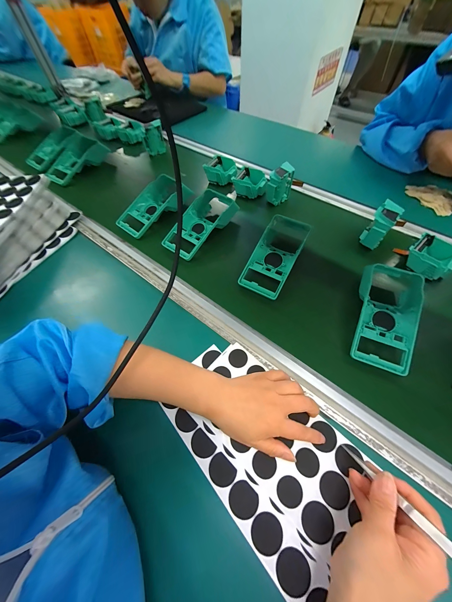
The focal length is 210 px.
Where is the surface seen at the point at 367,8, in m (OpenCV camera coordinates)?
(0.955, -1.981, 1.452)

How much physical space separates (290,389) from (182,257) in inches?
12.62

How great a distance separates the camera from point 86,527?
7.00 inches

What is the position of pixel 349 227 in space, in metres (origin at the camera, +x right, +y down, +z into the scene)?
(0.317, -0.190, 0.551)

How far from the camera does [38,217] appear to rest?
0.461m

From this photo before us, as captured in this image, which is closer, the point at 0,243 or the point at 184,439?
the point at 184,439

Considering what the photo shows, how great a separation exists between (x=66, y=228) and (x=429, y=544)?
73.3 cm

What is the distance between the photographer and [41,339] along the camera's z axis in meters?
0.235

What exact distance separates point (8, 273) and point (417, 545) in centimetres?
68.2

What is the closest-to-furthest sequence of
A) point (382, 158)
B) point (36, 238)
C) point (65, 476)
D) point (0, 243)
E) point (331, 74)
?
1. point (65, 476)
2. point (0, 243)
3. point (36, 238)
4. point (382, 158)
5. point (331, 74)

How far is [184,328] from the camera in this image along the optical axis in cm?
36.9

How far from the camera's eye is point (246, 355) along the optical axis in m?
0.340

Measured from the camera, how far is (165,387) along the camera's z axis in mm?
257

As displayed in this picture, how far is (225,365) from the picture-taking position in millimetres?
331

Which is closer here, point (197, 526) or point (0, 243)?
point (197, 526)

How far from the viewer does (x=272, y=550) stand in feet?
0.760

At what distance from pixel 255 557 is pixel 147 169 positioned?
2.832 ft

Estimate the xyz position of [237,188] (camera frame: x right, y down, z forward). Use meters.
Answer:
(0.029, -0.296, 0.563)

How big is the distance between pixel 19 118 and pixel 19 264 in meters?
0.816

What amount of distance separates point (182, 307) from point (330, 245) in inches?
17.69

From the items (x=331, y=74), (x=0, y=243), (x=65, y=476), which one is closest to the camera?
(x=65, y=476)

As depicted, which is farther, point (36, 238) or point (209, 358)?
point (36, 238)

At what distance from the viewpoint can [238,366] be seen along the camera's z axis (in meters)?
0.330
